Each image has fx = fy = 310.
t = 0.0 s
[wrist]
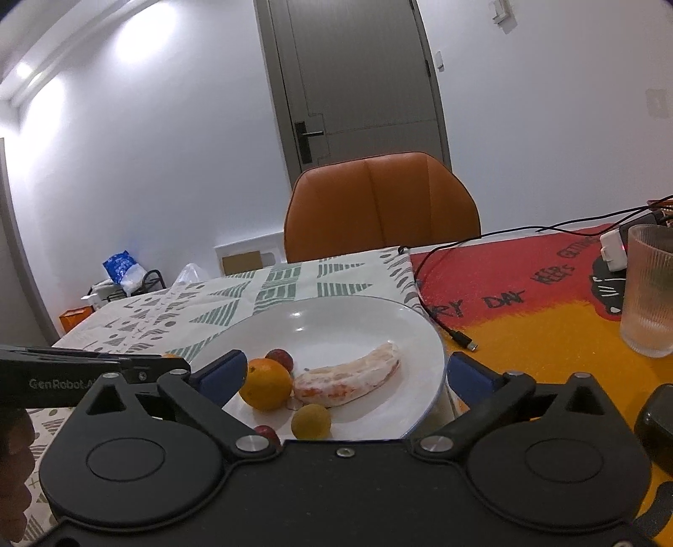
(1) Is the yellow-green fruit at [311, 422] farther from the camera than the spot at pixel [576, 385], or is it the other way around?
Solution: The yellow-green fruit at [311, 422].
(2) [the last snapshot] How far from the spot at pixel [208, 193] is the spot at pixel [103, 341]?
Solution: About 1437 mm.
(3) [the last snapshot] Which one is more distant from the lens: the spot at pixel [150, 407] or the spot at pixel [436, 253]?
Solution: The spot at pixel [436, 253].
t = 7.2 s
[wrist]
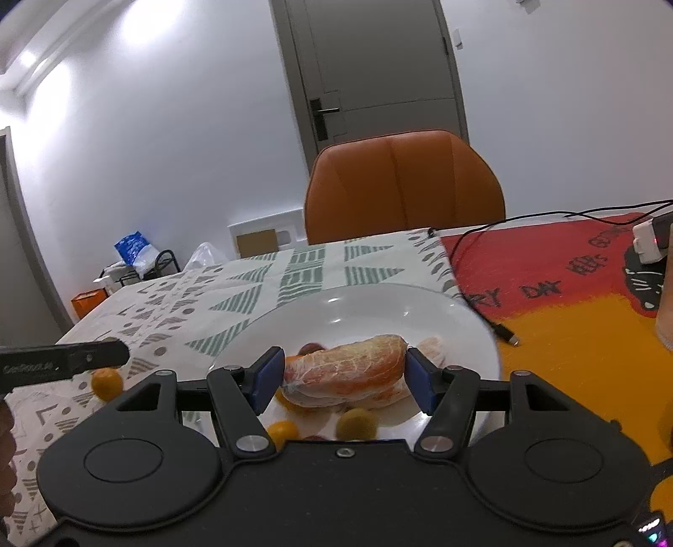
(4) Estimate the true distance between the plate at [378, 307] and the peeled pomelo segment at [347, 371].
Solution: About 155 mm.
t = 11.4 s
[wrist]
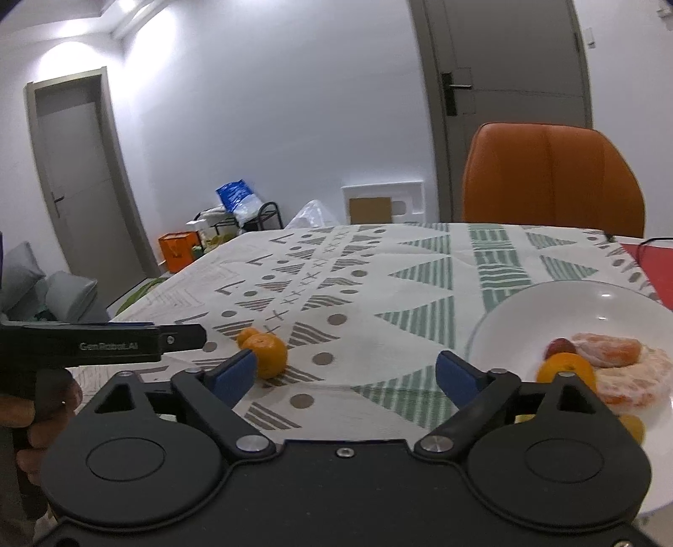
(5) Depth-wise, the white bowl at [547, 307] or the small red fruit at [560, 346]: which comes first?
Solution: The small red fruit.
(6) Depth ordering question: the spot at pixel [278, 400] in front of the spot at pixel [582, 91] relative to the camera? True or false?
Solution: True.
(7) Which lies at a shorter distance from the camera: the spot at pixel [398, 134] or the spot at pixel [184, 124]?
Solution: The spot at pixel [398, 134].
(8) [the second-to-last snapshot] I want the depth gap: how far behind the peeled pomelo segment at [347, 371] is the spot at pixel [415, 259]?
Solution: About 271 mm.
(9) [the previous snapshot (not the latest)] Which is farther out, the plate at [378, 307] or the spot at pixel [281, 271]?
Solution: The spot at pixel [281, 271].
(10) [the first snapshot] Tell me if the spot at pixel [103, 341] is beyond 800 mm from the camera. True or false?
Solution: False.
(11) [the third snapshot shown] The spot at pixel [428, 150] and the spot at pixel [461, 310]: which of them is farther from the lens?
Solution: The spot at pixel [428, 150].
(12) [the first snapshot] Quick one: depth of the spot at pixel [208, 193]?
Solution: About 1635 mm.
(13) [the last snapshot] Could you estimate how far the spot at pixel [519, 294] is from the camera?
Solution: About 219 mm.
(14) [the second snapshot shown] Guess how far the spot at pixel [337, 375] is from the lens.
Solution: About 121 mm.
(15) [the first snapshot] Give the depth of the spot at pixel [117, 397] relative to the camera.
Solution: About 69 mm.
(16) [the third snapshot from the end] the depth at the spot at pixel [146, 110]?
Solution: About 1424 mm.
